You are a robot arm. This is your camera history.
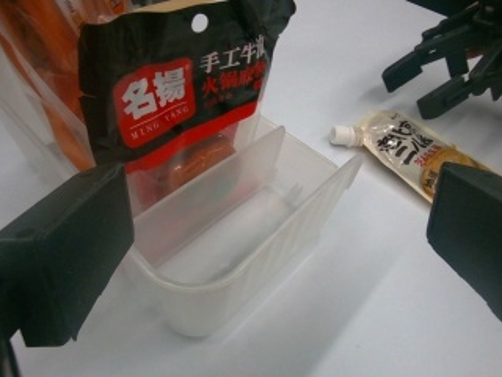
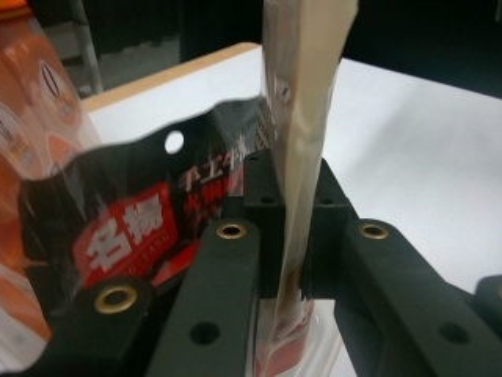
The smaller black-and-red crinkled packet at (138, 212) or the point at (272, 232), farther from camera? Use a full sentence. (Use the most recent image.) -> From the camera's viewpoint, the farther of the smaller black-and-red crinkled packet at (138, 212) and the point at (272, 232) is the smaller black-and-red crinkled packet at (138, 212).
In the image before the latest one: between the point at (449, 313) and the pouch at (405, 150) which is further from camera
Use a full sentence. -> Of the point at (449, 313) and the pouch at (405, 150), the one sitting further away is the pouch at (405, 150).
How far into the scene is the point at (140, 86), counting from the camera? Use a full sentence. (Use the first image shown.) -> The z-distance from the camera to the point at (140, 86) is 14.6 cm.
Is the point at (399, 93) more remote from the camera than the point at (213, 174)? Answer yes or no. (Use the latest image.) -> yes
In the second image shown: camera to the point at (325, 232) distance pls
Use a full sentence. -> The distance from the camera to the point at (325, 232) is 8.5 cm.
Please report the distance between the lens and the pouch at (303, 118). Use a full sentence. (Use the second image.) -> The estimated depth of the pouch at (303, 118) from the camera is 7.1 cm.
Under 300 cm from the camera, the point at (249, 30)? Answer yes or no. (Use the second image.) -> yes
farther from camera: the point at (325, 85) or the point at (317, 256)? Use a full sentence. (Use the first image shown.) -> For the point at (325, 85) versus the point at (317, 256), the deeper object is the point at (325, 85).
